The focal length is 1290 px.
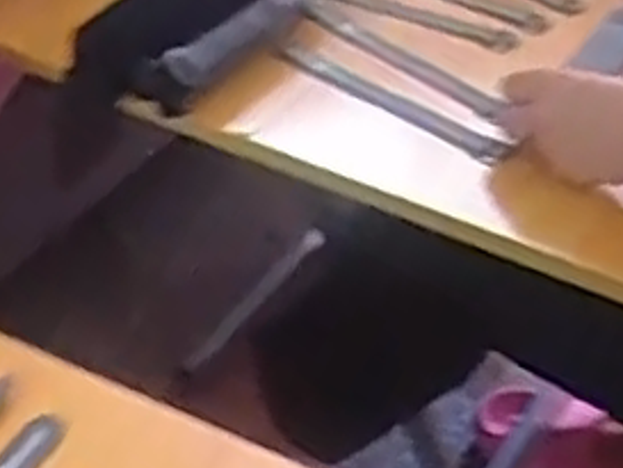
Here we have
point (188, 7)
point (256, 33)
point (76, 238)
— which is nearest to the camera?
point (256, 33)

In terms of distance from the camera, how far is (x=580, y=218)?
34.21 inches

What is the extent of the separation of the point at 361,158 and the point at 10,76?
333 mm

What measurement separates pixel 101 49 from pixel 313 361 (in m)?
0.319

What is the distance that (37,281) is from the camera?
5.160 ft

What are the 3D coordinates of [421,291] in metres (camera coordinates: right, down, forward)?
(0.076, 0.039, 0.921)

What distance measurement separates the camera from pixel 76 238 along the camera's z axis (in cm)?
152.1

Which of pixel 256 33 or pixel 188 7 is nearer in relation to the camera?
pixel 256 33

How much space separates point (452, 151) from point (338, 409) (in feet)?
0.826

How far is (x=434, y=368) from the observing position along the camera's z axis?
985mm

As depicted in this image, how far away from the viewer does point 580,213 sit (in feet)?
2.845

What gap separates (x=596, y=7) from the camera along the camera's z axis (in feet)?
3.412

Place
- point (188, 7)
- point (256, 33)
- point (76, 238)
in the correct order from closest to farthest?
1. point (256, 33)
2. point (188, 7)
3. point (76, 238)

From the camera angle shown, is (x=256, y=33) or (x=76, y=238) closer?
(x=256, y=33)

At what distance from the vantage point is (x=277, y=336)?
99.7 cm

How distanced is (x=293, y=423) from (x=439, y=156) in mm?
279

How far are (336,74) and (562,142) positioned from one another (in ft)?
0.626

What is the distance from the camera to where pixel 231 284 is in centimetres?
148.8

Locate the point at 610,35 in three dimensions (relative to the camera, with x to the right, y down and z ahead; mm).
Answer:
(231, -155, 1013)

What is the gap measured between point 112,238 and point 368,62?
2.014 feet

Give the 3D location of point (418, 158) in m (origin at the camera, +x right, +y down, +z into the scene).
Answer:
(0.074, -0.053, 0.904)

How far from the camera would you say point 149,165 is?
55.36 inches
